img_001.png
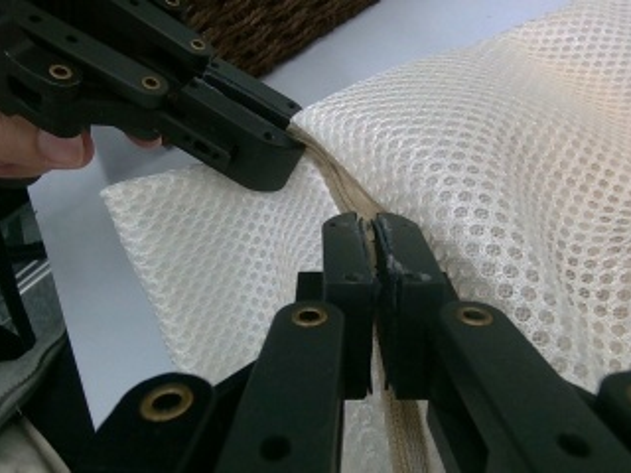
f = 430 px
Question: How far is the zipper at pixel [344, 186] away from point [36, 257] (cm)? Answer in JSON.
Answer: {"answer_cm": 140.9}

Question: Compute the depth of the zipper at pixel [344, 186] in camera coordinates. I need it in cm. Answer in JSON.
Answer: {"answer_cm": 13.4}

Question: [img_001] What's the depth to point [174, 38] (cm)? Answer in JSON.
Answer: {"answer_cm": 14.0}

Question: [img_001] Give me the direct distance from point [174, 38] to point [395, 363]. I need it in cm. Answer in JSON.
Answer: {"answer_cm": 12.2}

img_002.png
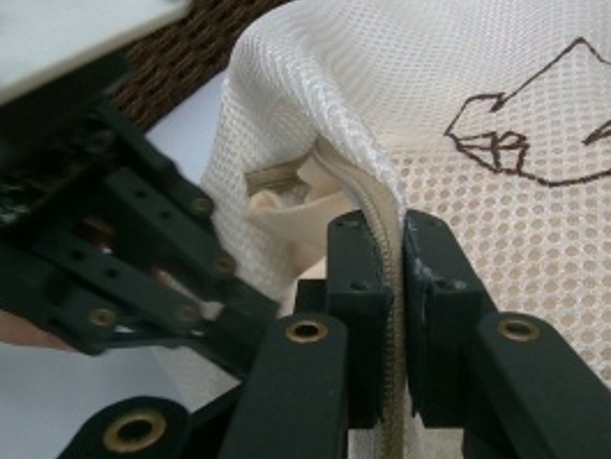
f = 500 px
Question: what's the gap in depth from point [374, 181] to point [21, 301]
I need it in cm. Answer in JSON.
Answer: {"answer_cm": 2.5}

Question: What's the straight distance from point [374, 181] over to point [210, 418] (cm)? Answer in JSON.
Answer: {"answer_cm": 7.0}

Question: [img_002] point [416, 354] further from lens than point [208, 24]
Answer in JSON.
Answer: {"answer": false}

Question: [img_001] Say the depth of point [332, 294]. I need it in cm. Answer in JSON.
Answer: {"answer_cm": 7.8}

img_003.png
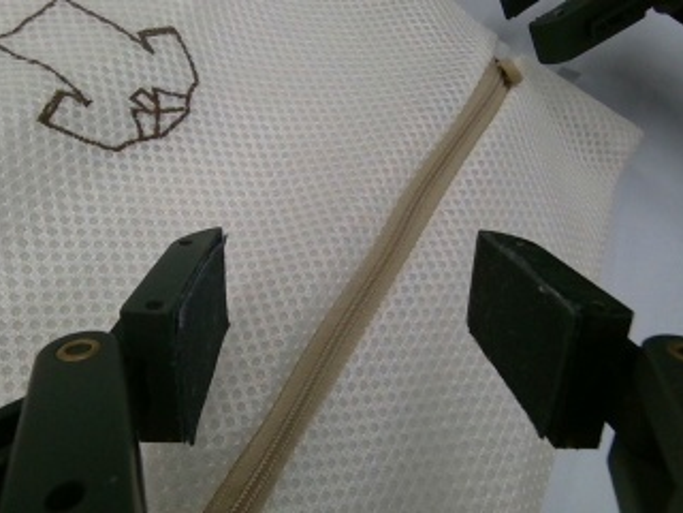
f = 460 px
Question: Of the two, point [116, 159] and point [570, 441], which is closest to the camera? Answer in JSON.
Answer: {"answer": "point [570, 441]"}

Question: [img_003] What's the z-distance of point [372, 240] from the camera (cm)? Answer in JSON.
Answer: {"answer_cm": 16.5}

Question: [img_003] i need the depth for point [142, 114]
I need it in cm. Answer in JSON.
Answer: {"answer_cm": 15.1}

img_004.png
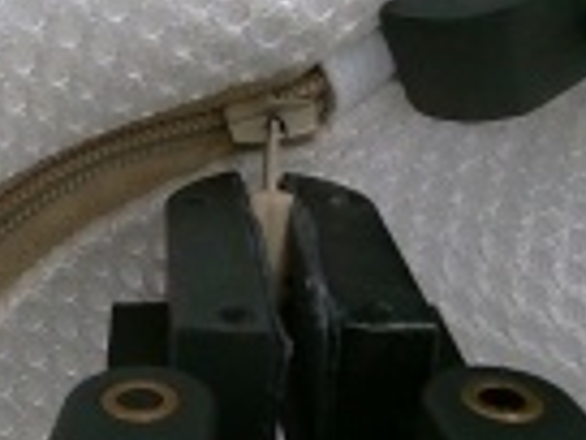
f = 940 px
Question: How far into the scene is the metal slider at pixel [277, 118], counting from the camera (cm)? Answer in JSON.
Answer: {"answer_cm": 12.6}

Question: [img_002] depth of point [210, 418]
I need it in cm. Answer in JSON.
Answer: {"answer_cm": 6.3}

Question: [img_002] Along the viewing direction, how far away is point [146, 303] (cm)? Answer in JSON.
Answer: {"answer_cm": 14.8}

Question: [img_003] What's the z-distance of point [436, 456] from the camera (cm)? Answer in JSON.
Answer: {"answer_cm": 14.4}

